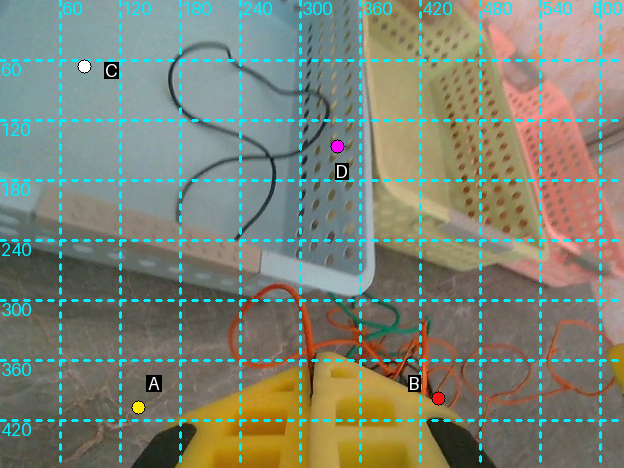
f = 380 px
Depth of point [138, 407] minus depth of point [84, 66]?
Roughly -4.0 cm.
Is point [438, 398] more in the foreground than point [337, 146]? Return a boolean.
False
